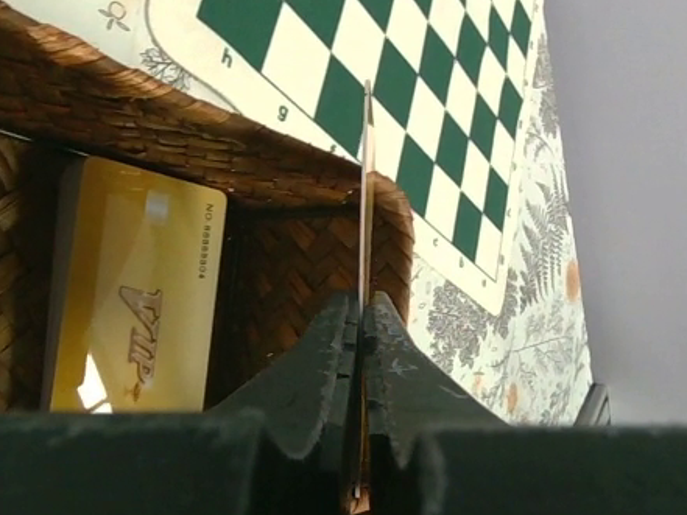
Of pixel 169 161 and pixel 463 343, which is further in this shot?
pixel 463 343

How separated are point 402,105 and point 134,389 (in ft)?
0.729

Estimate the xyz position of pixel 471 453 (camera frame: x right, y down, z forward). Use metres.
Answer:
(0.006, 0.010, 0.033)

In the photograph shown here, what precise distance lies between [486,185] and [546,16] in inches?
8.95

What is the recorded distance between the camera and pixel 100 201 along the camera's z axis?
0.188 meters

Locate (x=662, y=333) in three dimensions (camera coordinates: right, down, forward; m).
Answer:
(0.317, 0.075, 0.656)

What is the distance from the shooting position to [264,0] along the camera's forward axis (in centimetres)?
26.8

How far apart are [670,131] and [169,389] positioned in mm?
521

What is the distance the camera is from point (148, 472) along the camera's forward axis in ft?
0.109

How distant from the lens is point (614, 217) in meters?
0.629

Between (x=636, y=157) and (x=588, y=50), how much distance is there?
0.352 ft

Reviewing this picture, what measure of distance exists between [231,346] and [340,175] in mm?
86

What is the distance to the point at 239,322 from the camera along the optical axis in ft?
0.792

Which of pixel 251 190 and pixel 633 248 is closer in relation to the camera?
pixel 251 190

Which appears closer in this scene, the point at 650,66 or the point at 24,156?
the point at 24,156

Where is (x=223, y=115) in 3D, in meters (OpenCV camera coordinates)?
(-0.026, -0.031, 0.144)

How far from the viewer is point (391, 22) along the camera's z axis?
34.9 cm

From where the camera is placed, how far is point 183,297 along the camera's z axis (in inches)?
8.34

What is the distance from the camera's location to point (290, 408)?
83 millimetres

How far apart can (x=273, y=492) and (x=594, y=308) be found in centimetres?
68.8

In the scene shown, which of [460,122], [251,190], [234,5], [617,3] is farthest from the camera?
[617,3]

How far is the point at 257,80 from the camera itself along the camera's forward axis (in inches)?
10.50

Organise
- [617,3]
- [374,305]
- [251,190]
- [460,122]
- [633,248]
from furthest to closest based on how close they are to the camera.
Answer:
[633,248], [617,3], [460,122], [251,190], [374,305]
